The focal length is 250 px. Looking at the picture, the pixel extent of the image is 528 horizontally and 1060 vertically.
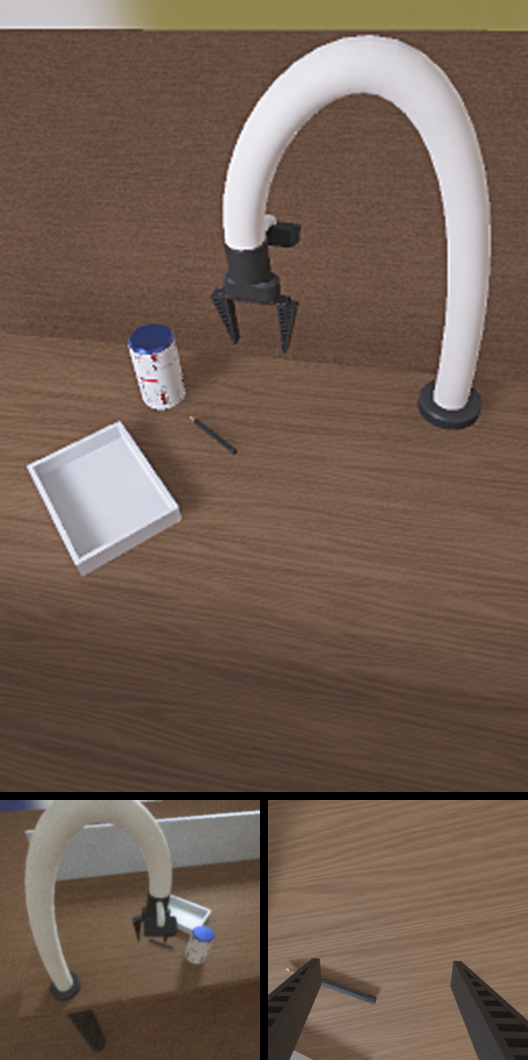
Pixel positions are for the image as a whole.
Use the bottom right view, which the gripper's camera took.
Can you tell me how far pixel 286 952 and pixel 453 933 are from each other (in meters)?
0.174

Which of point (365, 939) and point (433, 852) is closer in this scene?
point (433, 852)

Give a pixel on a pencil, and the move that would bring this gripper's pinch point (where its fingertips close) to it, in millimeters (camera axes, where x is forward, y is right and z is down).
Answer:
[344, 990], offset (132, -50, 41)

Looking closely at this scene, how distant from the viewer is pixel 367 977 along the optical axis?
27.4cm

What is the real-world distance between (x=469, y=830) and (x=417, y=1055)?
262 millimetres

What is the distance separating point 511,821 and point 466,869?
0.184ft

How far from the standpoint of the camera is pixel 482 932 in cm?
26.8

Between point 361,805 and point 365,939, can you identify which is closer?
point 361,805

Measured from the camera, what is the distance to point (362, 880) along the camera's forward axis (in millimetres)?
239

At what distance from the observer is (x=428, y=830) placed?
0.229 metres

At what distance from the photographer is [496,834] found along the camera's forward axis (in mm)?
236

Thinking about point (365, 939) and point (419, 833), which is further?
point (365, 939)

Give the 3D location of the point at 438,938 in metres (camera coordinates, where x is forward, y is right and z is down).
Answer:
(0.265, 0.042, 0.009)

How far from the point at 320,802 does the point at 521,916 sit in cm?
22.0

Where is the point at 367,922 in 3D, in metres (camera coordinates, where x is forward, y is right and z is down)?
(0.253, -0.031, -0.008)

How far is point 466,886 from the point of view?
25.0cm

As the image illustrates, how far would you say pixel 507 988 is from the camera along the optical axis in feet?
0.962

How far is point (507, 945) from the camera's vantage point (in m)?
0.275
